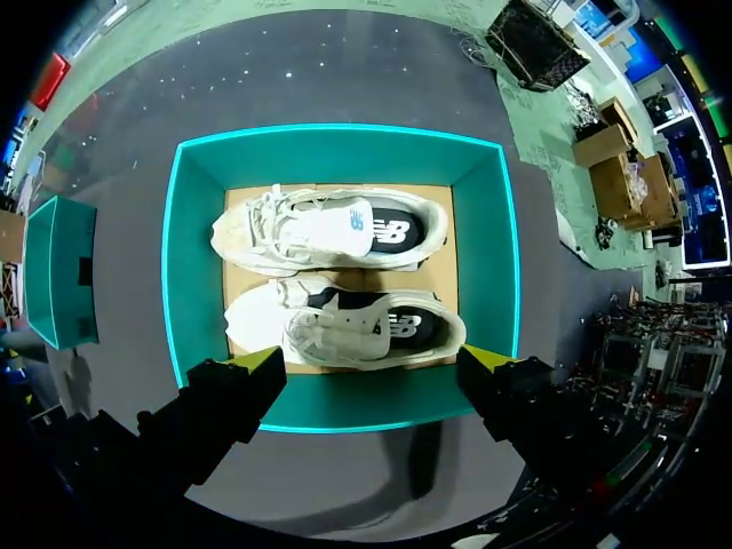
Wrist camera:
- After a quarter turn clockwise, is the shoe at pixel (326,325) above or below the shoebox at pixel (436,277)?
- above
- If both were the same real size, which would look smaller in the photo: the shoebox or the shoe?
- the shoebox
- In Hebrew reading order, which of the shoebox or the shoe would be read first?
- the shoebox
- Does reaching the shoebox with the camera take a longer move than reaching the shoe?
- yes
